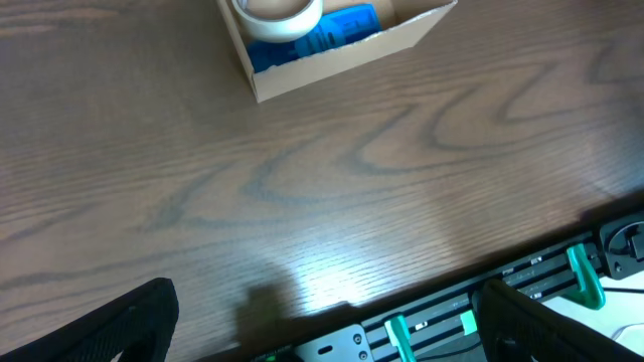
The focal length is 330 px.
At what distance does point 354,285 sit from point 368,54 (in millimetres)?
250

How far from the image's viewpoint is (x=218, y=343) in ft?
1.141

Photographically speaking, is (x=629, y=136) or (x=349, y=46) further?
(x=629, y=136)

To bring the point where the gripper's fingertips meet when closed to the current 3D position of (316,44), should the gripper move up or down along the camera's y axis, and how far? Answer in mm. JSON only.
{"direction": "up", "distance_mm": 175}

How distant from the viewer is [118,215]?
335mm

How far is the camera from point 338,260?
1.200 ft

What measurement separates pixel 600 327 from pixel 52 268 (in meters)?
0.635

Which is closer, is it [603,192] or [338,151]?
[338,151]

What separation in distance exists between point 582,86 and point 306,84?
349 mm

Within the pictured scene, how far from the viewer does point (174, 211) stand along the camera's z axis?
1.124 feet

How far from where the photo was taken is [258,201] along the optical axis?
35.4 cm

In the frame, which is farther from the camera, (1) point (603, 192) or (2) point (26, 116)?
(1) point (603, 192)

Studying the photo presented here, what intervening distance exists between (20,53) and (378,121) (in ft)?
1.223

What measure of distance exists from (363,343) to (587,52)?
448 mm

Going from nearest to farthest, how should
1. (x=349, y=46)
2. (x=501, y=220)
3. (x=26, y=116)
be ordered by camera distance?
(x=349, y=46), (x=26, y=116), (x=501, y=220)

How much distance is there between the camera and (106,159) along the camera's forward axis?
33.4cm

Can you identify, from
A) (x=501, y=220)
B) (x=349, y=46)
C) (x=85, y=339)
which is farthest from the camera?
(x=501, y=220)

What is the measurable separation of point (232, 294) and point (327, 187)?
154mm

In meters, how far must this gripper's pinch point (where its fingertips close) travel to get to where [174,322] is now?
0.045

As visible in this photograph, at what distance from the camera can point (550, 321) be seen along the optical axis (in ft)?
0.220

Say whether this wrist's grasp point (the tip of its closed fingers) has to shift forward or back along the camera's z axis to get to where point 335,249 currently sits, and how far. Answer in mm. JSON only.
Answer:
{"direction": "forward", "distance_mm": 270}

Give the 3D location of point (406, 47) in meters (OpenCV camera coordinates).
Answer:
(0.094, -0.154, 0.373)

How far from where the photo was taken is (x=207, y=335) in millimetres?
346

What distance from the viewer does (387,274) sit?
0.373 m

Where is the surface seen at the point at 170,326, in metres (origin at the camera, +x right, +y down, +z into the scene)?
(-0.044, 0.042, 0.094)

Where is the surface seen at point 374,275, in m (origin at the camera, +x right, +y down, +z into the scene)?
(0.058, 0.106, 0.371)

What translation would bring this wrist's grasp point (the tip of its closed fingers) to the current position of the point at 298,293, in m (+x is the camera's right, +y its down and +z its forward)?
(-0.027, 0.089, 0.264)
